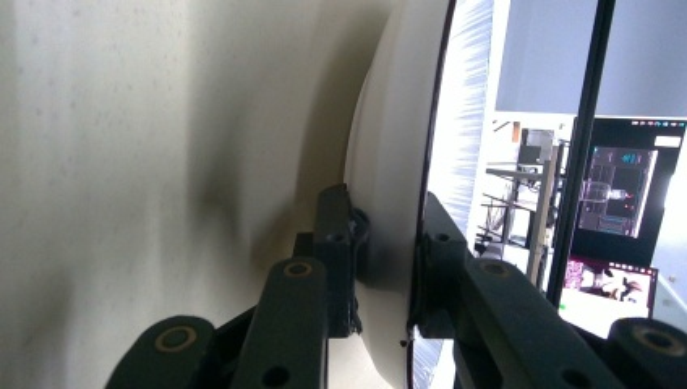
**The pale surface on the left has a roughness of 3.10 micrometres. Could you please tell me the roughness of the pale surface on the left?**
The pale surface on the left has a roughness of 3.10 micrometres.

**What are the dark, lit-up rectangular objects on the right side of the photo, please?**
Computer screens

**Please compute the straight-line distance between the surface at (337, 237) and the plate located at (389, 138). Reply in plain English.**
I'd say 1.0 inches.

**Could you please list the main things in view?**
Black gripper, white plate-like object, pale surface, screens

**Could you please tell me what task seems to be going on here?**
The gripper seems to be holding a white, plate-like object by its edge.

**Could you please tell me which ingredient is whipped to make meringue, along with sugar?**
Egg whites

